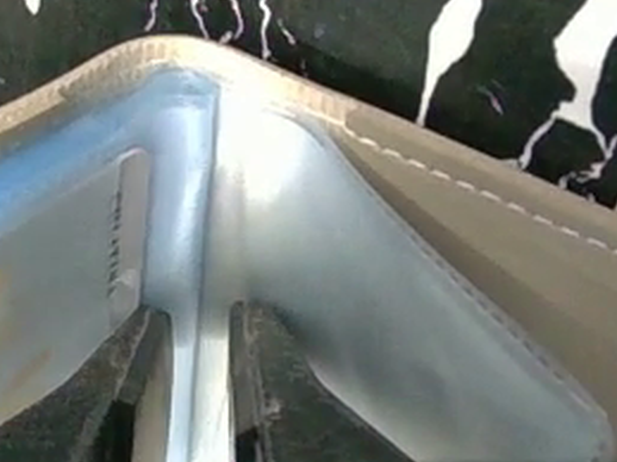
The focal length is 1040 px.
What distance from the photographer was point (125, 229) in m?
0.133

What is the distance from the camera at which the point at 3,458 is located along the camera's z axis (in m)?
0.088

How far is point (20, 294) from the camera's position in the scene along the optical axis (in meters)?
0.123

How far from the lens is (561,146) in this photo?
0.368 feet

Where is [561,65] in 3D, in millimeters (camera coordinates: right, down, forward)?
(26, -17, 108)

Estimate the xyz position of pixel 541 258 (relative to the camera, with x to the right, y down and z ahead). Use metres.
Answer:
(0.026, 0.003, 0.118)

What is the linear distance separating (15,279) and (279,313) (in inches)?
1.45

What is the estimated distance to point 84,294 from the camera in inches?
5.24

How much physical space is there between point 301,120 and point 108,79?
0.079 feet

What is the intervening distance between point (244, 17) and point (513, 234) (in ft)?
0.141

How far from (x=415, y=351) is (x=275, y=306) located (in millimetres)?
24

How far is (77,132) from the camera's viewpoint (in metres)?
0.120

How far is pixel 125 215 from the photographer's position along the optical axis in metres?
0.132

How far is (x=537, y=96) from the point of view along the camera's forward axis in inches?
4.38

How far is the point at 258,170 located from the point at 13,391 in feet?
0.139

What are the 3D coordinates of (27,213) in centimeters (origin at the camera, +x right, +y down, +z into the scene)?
(-3.2, -0.2, 11.6)

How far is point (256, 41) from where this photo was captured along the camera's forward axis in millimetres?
130

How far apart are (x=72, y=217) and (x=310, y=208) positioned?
0.096 ft
